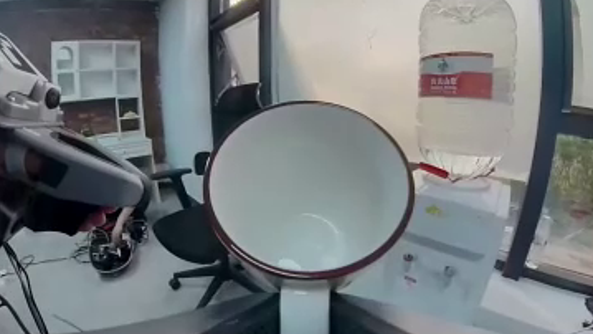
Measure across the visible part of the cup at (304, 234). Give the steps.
Real size ~ 7.6 cm
Edge pixels: (246, 264), (411, 181)
Apparent size = sqrt((411 - 246)**2 + (264 - 181)**2) = 185 px
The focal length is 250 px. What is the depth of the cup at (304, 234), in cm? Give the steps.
Distance = focal length * real size / apparent size = 250 * 7.6 / 185 = 10.3 cm
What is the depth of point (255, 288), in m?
1.271
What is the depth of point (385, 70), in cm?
122.9
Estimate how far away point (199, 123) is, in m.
2.442
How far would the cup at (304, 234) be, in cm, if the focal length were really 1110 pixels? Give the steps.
Distance = focal length * real size / apparent size = 1110 * 7.6 / 185 = 45.6 cm
